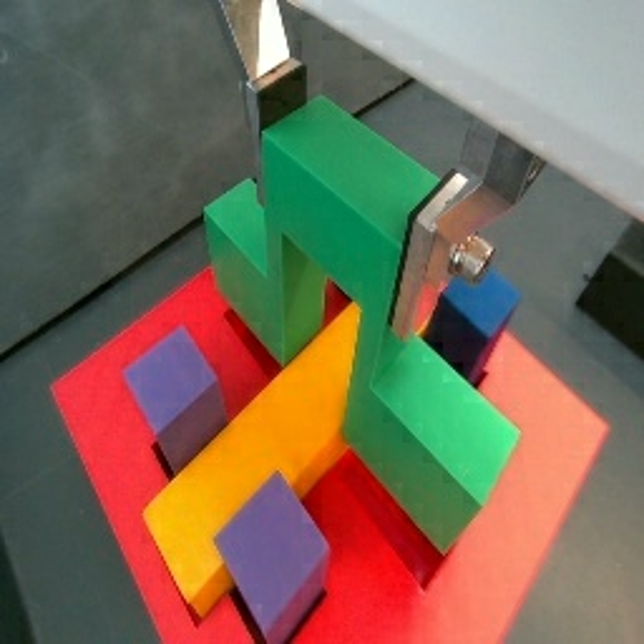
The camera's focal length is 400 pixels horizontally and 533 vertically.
Q1. Estimate depth: the spot at (290,323). Give it in inches. Roughly is fine.
A1. That's 8 inches.

Q2. I'm trying to tell which is farther from the camera, the spot at (305,119) or the red board located at (539,504).
A2. The red board located at (539,504) is further away.

Q3. Which is closer: the yellow bar located at (265,441), the spot at (587,320)?
A3. The yellow bar located at (265,441) sits closer.

Q4. Along the viewing direction, how far away is the spot at (421,114)? Give it in inches. Roughly is fine.
A4. 19 inches or so.

Q5. Please estimate how far the spot at (222,368) lies from the red board located at (539,504). Give it in inches. Roughly is fine.
A5. My estimate is 7 inches.

Q6. what is distance of the spot at (31,265) to the camera
Give it in inches. Roughly is fine.
A6. 12 inches, roughly.

Q7. Which is closest to the camera between the spot at (54,373) and the spot at (222,368)?
A7. Closer: the spot at (222,368)

Q8. I need the actual distance from the yellow bar located at (265,441) to the spot at (421,114), not the on-screen one. Give it in inches. Roughly is fine.
A8. About 16 inches.

